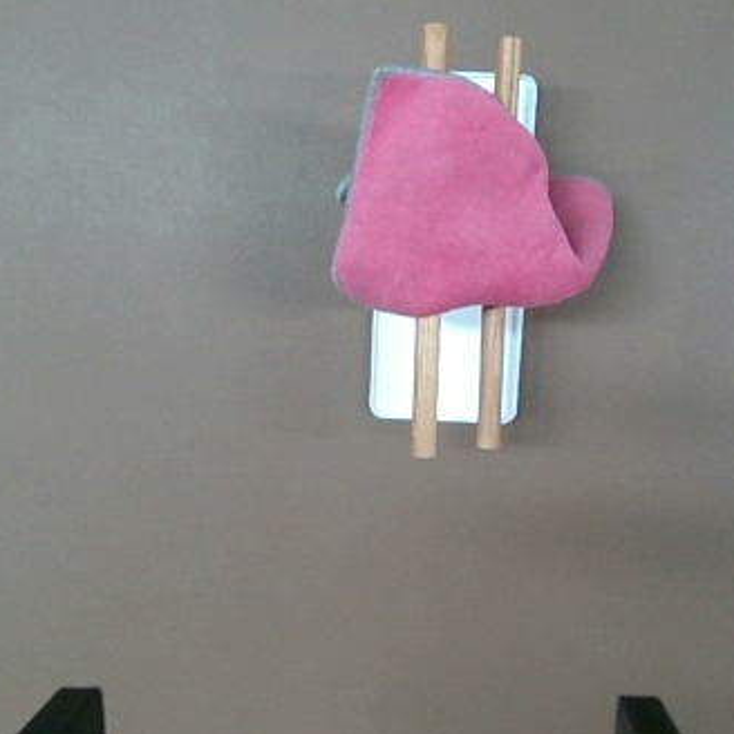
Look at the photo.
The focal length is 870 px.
The object referred to as the fabric is roughly 6 in long.
From the image, the width of the fabric is estimated at 4 in.
From the viewpoint of this photo, the fabric is 19 in away.
